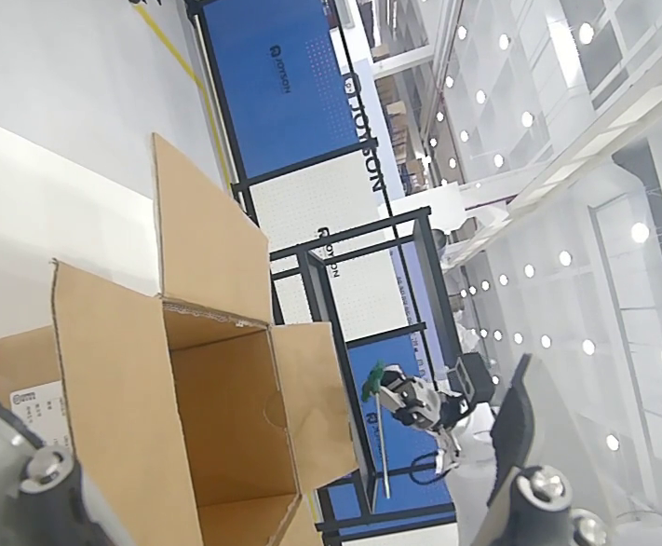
**Question:** Which of the spot at pixel (x=36, y=399) or the spot at pixel (x=268, y=166) is the shorter distance from the camera?
Options: the spot at pixel (x=268, y=166) | the spot at pixel (x=36, y=399)
**Answer:** the spot at pixel (x=36, y=399)

**Question:** Report the depth value at the white label at (x=36, y=402).
Options: 46.3 cm | 11.6 cm | 18.4 cm | 29.2 cm
**Answer:** 29.2 cm

**Question:** What's the depth of the spot at pixel (x=219, y=197) in this frame?
Options: 42.6 cm | 20.5 cm
**Answer:** 42.6 cm

**Question:** The white label at (x=36, y=402) from the spot at pixel (x=36, y=399), distance?
**Answer:** 0.2 cm

